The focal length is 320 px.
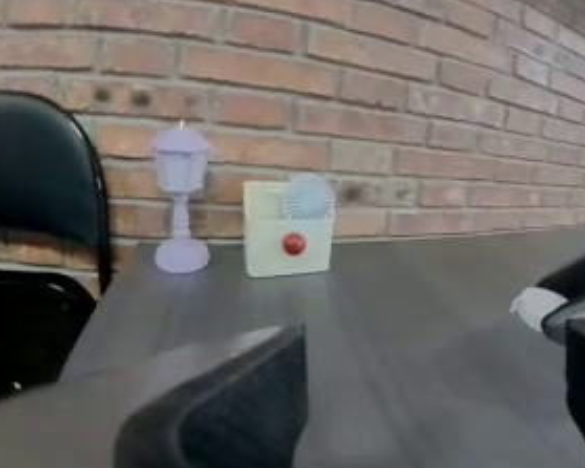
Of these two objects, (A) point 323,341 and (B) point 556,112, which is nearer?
(A) point 323,341

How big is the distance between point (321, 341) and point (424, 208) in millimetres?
359

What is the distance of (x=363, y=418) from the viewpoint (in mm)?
252

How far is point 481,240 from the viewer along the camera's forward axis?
58.4 centimetres

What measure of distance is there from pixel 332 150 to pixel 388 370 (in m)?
0.352

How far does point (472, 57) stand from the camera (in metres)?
0.468

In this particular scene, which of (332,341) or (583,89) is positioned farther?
(583,89)

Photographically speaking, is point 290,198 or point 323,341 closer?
point 323,341

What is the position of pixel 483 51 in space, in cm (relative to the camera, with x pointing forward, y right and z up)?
(46.4, 34.1, 35.5)

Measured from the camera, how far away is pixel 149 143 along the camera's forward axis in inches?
19.37

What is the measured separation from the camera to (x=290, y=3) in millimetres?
426

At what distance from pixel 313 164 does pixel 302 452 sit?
40.3 centimetres

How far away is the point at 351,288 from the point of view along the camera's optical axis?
1.448 ft

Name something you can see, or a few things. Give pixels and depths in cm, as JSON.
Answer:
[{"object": "white tape measure", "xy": [546, 311], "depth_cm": 17.1}]

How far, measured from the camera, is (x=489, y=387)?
25.6 centimetres

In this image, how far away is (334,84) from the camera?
0.478m

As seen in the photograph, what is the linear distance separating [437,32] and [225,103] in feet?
1.250

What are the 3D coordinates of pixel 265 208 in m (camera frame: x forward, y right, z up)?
(0.454, -0.037, 0.033)
